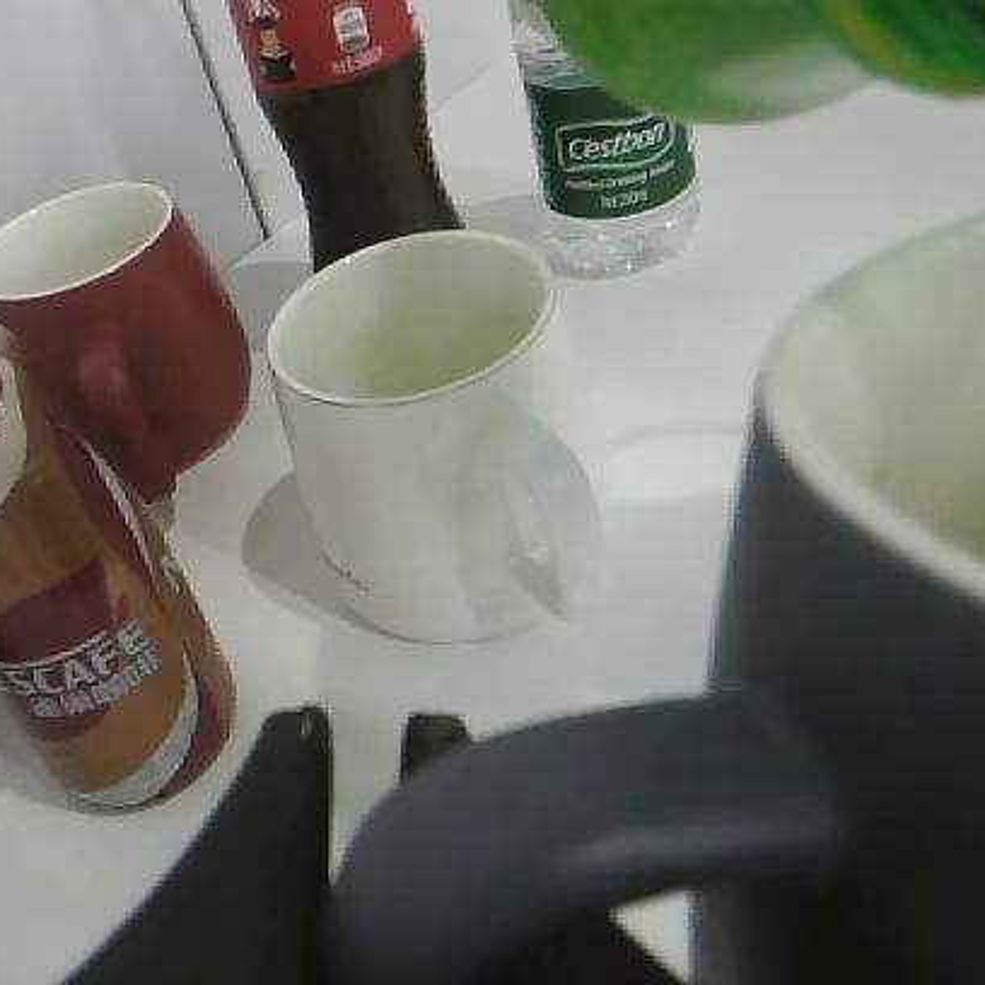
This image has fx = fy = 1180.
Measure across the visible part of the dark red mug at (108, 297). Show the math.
Real span ≈ 11.3 cm
Edges: (44, 203), (213, 450)
Apparent span = √((213 − 44)² + (450 − 203)²) = 299 px
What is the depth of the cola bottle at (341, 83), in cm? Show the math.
Real span ≈ 5.7 cm
Edges: (263, 108), (422, 59)
Apparent span = √((422 − 263)² + (108 − 59)²) = 166 px
Distance from the camera = focal length × real span / apparent span = 1180 × 5.7 / 166 = 40.5 cm
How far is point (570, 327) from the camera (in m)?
0.45
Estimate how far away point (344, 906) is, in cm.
7.6
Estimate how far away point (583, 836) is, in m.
0.07
